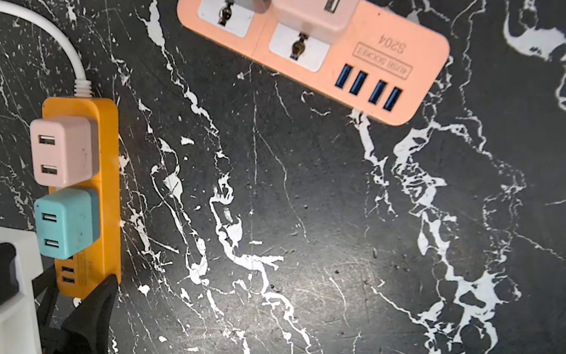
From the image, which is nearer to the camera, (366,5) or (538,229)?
(366,5)

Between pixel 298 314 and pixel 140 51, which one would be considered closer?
pixel 140 51

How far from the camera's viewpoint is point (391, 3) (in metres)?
0.27

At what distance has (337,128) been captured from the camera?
282 millimetres

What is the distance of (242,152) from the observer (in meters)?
0.29

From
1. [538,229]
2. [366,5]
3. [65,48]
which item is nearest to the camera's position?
[366,5]

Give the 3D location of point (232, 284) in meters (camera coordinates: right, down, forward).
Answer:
(-0.044, 0.087, 0.306)

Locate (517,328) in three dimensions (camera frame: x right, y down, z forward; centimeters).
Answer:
(16.7, 10.6, 30.2)

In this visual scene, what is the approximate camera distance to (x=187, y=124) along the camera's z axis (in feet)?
0.93

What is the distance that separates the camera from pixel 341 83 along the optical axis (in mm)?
248

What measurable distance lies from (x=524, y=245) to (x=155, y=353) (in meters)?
0.30

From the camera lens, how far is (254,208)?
0.963 feet

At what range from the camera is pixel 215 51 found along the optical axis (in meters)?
0.28

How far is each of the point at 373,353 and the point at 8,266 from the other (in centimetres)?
28.0

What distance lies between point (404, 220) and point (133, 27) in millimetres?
238

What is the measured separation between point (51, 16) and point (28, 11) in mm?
17

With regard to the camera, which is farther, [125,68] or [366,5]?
[125,68]

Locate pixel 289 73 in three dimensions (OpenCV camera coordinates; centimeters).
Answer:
(0.1, -5.8, 24.7)

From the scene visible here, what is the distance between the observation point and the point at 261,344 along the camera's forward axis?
31.5 cm

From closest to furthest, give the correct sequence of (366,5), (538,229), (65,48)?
(366,5) → (65,48) → (538,229)

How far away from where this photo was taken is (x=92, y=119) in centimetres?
24.7

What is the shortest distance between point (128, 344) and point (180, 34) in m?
0.27

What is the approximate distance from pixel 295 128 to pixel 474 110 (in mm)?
110
